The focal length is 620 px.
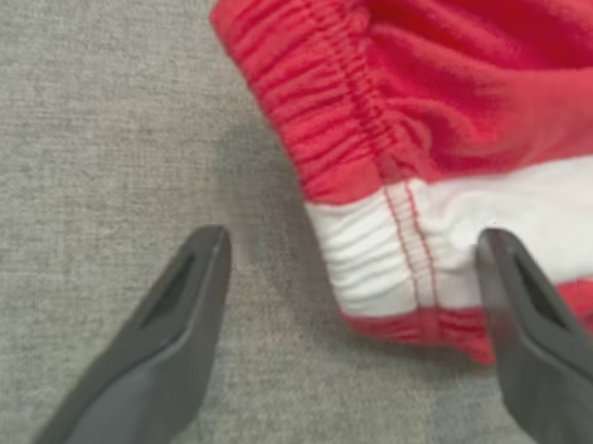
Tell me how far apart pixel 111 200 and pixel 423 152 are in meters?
0.06

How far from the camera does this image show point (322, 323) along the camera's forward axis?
0.12 meters

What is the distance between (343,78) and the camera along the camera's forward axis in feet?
0.33

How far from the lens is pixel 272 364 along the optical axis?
0.370 feet

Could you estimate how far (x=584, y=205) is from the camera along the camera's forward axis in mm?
127

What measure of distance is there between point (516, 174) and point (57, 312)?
0.09 m

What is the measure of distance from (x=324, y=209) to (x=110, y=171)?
5.0cm

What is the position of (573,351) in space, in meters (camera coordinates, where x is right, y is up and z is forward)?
(0.036, -0.017, 0.078)

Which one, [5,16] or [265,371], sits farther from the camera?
[5,16]

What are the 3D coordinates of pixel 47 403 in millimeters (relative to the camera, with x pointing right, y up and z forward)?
(-40, -29, 101)

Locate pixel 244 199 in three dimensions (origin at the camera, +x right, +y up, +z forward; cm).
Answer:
(-1.0, 0.5, 13.1)

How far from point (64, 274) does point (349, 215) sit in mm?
53

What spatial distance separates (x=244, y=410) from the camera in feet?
0.35

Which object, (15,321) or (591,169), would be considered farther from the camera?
(591,169)

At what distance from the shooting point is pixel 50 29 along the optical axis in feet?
0.48

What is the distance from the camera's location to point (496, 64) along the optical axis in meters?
0.12

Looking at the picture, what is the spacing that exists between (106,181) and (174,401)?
5.9cm

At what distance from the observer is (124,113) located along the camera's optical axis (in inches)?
5.38

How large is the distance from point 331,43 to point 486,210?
43 mm

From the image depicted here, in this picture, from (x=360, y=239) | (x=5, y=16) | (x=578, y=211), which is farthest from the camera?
(x=5, y=16)

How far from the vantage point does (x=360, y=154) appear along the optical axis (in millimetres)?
102

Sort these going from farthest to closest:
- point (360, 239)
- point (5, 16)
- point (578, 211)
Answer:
point (5, 16), point (578, 211), point (360, 239)

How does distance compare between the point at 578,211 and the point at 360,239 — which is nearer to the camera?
the point at 360,239
